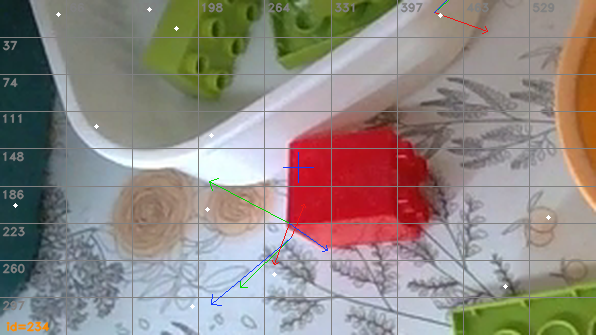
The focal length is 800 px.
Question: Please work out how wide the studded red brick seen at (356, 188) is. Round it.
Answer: 5 cm.

